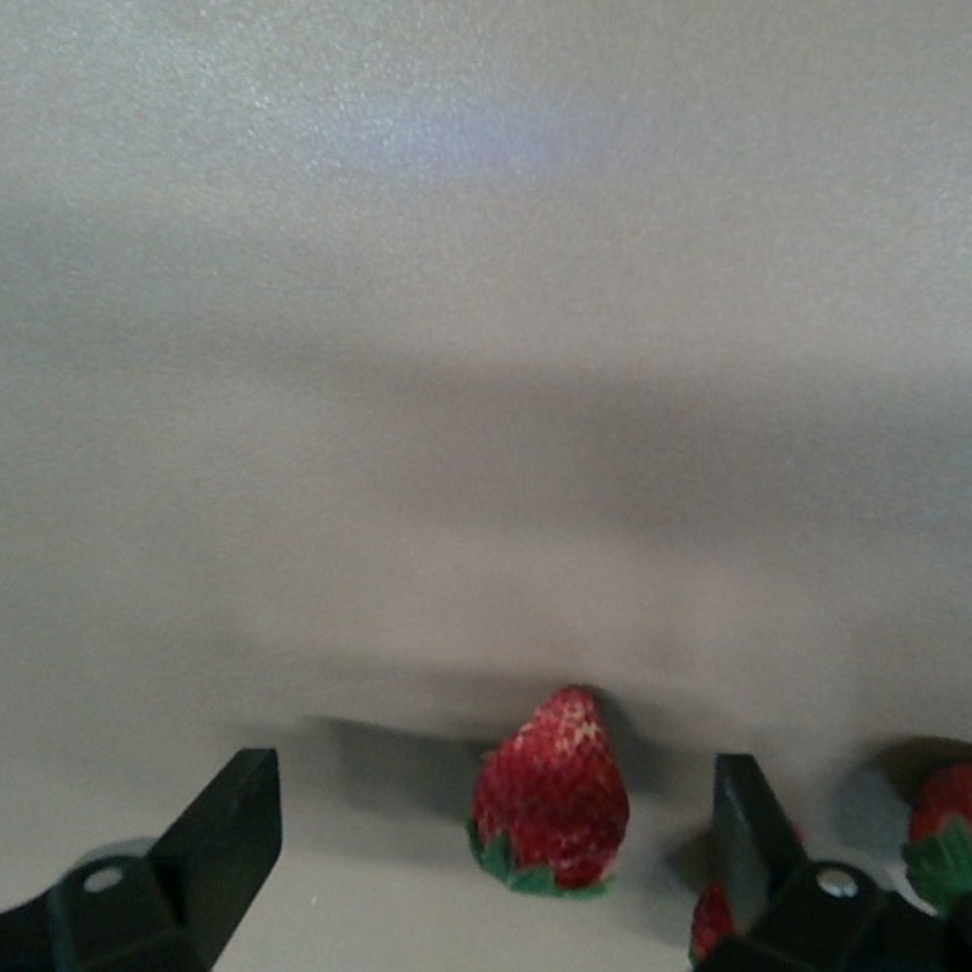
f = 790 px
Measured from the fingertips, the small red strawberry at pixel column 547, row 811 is 0.027 metres away.
